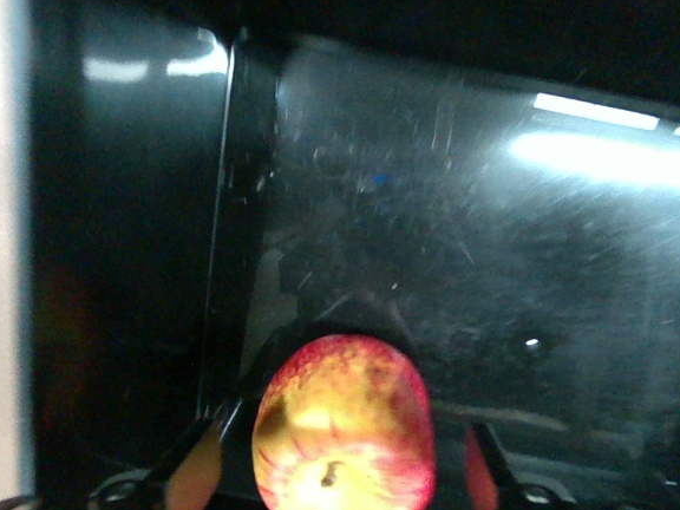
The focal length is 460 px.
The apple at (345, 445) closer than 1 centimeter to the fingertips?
No

